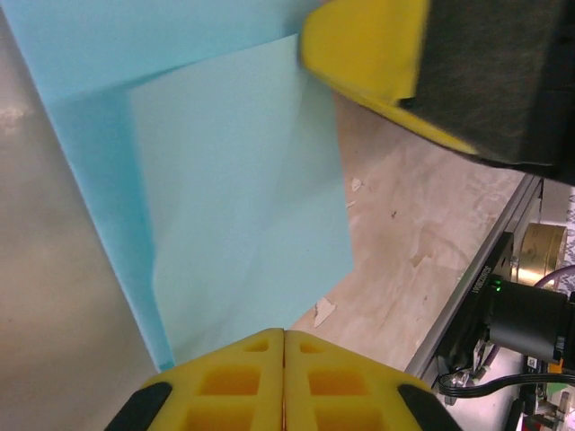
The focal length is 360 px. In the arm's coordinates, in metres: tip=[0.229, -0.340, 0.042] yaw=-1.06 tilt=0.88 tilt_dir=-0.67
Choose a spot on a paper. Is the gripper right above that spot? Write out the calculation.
Paper: at (238, 150)
Where the gripper would land: (220, 317)
Offset right in the image ~ 0.007 m
Offset up in the image ~ 0.053 m
Image right, in the arm's axes = (cos(yaw), sin(yaw)) = (cos(-1.06), sin(-1.06)) = (0.489, -0.872)
Image up, in the arm's axes = (-sin(yaw), cos(yaw)) = (0.872, 0.489)
Move = offset right * image right + offset up * image up = 0.007 * (0.489, -0.872) + 0.053 * (0.872, 0.489) = (0.050, 0.020) m
Goal = tip + move = (0.229, -0.340) + (0.050, 0.020) = (0.279, -0.320) m
Distance to move = sqrt(0.050**2 + 0.020**2) = 0.054 m
Lined up (within 0.02 m)? 0.054 >= 0.02, so no
